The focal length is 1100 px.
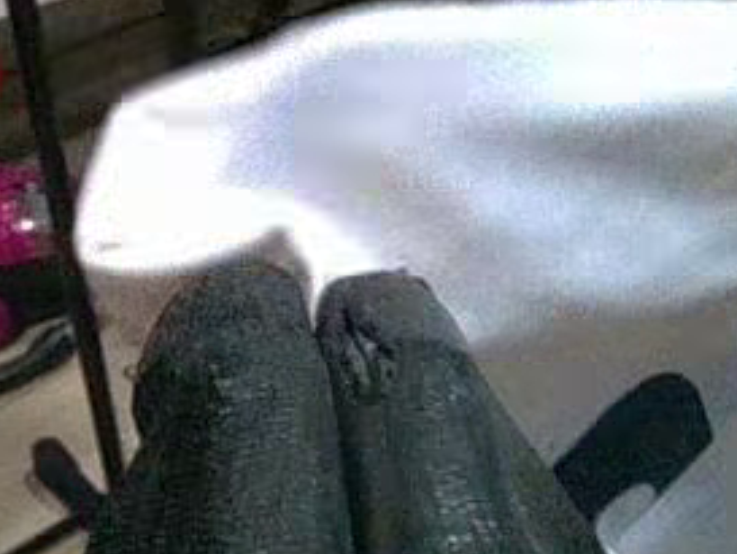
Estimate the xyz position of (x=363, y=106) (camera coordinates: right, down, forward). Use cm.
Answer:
(-0.1, -1.7, 10.7)

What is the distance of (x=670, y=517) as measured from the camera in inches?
5.91

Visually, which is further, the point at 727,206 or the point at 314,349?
the point at 727,206

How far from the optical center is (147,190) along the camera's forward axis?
10.2cm

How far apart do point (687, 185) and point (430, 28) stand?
0.031 meters

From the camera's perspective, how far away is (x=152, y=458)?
70 mm

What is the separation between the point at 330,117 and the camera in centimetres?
10.6

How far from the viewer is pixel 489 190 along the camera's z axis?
10.9 cm

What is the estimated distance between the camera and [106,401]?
97.7 centimetres

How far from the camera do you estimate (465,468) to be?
67mm

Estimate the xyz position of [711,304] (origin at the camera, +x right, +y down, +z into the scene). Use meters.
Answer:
(0.037, 0.003, 0.125)

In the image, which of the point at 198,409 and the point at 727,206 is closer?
the point at 198,409

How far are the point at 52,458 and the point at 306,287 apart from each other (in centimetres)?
115.6

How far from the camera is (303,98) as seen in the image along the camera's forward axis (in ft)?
0.348

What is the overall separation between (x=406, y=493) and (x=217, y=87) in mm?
55

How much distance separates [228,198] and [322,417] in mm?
36

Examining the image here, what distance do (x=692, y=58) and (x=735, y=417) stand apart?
57 mm

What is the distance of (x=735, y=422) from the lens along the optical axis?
0.152 meters

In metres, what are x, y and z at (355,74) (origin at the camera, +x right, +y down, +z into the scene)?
(-0.002, -0.020, 0.107)
